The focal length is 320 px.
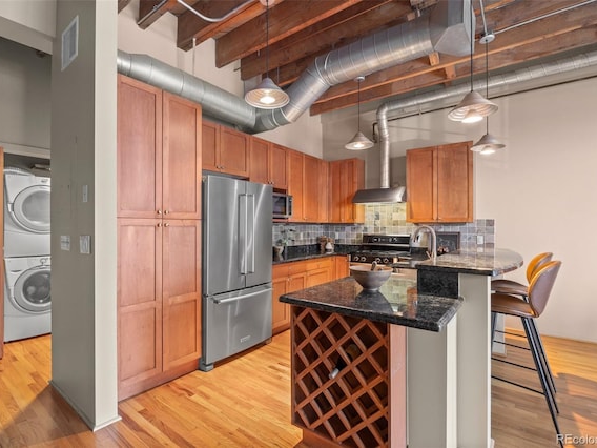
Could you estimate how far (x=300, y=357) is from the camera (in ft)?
5.43

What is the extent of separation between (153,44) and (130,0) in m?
0.54

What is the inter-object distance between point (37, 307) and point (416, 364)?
13.5 feet

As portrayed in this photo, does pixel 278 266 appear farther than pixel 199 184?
Yes

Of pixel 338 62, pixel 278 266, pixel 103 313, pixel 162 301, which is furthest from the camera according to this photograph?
pixel 278 266

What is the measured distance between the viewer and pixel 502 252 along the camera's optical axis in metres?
2.67

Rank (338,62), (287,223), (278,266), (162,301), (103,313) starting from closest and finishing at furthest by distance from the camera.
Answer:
(103,313)
(162,301)
(338,62)
(278,266)
(287,223)

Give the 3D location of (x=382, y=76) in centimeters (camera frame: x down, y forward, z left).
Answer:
(-174, 379, -98)

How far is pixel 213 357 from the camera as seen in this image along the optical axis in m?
2.87

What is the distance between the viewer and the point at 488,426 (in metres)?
1.71

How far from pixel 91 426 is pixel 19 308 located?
90.8 inches

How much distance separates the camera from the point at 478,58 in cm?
361

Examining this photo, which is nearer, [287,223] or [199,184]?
[199,184]

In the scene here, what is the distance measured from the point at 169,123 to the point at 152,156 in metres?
0.34

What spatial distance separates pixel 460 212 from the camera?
4.21 m

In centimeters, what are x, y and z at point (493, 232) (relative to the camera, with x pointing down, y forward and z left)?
(12, 423, -252)

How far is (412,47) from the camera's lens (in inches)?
103

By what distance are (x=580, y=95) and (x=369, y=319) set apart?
417 cm

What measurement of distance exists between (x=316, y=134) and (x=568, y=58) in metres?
3.36

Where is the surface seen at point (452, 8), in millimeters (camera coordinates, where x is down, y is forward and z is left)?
(-1507, 2274, -1075)

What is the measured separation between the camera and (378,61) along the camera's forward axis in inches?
112

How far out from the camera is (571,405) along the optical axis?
238cm

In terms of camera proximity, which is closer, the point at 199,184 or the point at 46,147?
the point at 199,184
